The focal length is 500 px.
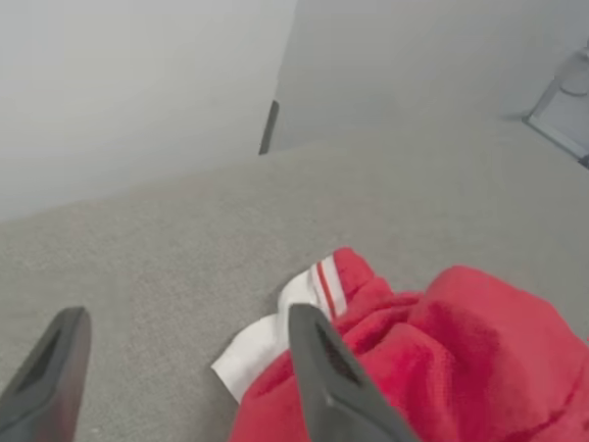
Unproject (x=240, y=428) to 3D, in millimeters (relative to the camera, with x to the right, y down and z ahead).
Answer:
(-25, 98, 228)

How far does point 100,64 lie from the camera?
0.526 meters

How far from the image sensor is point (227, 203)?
1.436 ft

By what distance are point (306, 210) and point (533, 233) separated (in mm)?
220

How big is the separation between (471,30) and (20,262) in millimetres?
972

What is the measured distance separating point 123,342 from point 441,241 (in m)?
0.289

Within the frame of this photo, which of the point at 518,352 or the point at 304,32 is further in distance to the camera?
the point at 304,32

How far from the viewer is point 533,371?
0.666 ft

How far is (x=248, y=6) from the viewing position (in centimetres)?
60.8

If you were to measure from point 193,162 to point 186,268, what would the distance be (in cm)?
38.1

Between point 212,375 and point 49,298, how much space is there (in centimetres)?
12.2

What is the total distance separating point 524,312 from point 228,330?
0.170 meters

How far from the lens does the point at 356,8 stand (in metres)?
0.834

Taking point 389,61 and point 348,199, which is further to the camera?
point 389,61

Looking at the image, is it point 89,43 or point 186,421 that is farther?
point 89,43

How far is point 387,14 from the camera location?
88.5 centimetres

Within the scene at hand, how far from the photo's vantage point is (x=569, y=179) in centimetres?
62.9

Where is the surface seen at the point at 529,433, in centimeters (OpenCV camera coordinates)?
(8.3, 7.6, 18.8)

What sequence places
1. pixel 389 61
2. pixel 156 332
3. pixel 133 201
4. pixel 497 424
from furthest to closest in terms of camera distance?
pixel 389 61 > pixel 133 201 > pixel 156 332 > pixel 497 424

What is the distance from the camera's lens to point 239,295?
0.350 m

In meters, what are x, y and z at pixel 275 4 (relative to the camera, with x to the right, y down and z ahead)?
(-0.026, -0.260, 0.633)

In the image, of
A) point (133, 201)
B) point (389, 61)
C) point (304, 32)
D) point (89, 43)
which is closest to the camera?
point (133, 201)

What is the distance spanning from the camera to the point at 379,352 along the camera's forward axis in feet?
0.699
